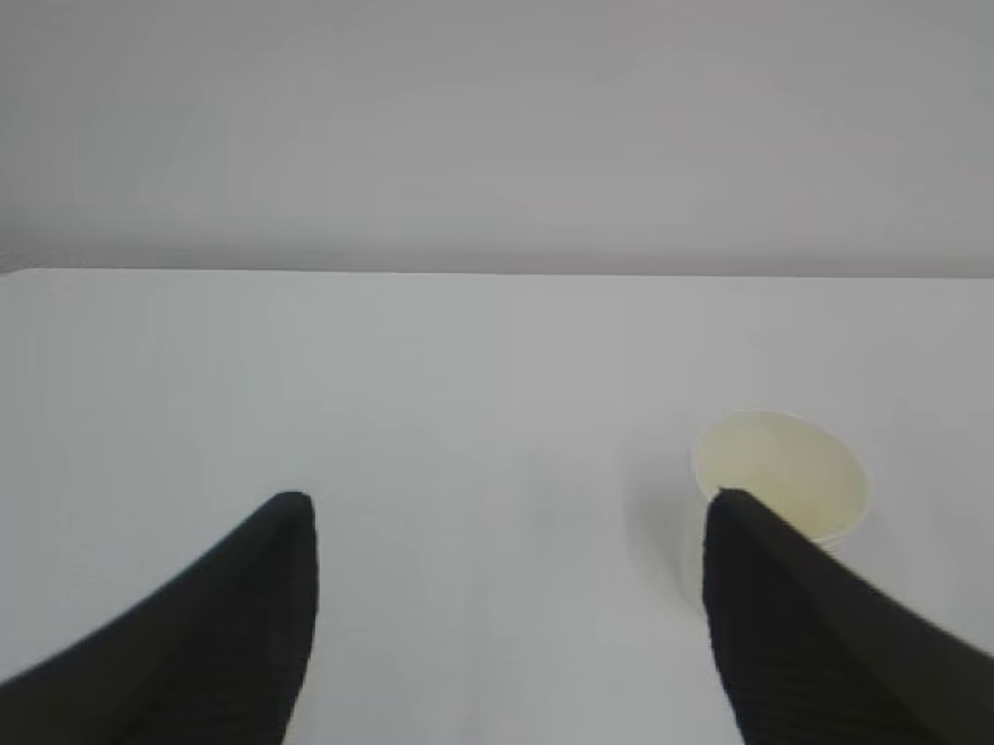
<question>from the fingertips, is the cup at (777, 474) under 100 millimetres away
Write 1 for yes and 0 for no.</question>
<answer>0</answer>
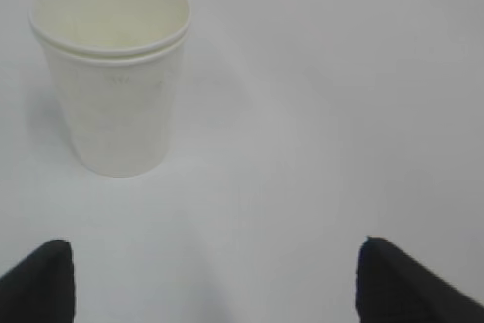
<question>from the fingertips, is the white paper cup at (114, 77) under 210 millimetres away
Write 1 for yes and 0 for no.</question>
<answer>1</answer>
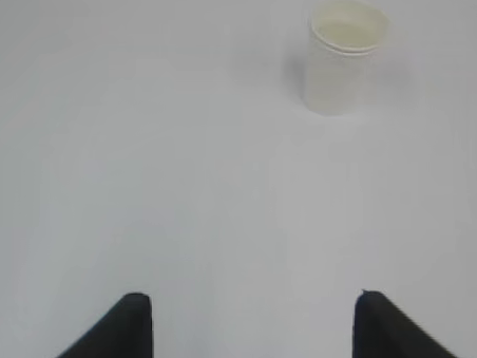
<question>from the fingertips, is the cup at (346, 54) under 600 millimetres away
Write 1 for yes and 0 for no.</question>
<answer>1</answer>
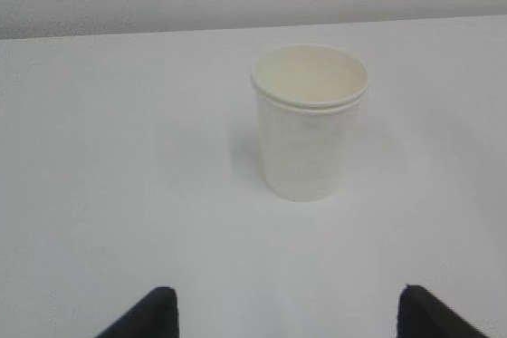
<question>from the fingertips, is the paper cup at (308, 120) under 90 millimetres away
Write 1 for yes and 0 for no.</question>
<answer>0</answer>
